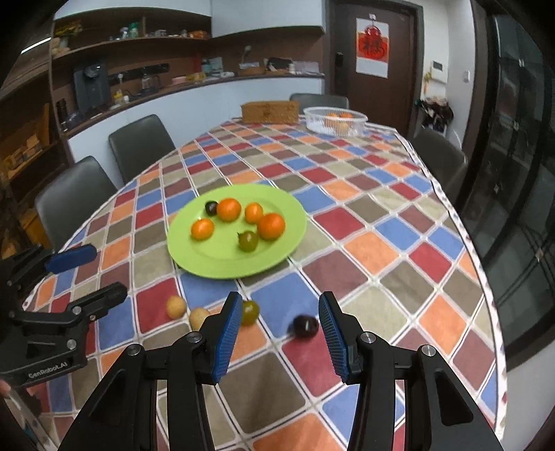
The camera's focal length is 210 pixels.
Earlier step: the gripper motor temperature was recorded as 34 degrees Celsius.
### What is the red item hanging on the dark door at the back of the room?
It appears to be a red decoration with a cut-out or printed design.

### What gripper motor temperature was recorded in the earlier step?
The recorded gripper motor temperature was 34 degrees Celsius.

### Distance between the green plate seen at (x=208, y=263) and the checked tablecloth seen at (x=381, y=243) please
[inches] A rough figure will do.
10 inches

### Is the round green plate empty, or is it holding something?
Holding several round items

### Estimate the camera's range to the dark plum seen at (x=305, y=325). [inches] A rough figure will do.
8 inches

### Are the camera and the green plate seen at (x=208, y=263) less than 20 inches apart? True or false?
True

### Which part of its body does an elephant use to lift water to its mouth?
An elephant uses its trunk to lift water to its mouth.

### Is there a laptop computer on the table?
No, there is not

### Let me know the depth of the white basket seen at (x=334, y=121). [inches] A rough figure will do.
27 inches

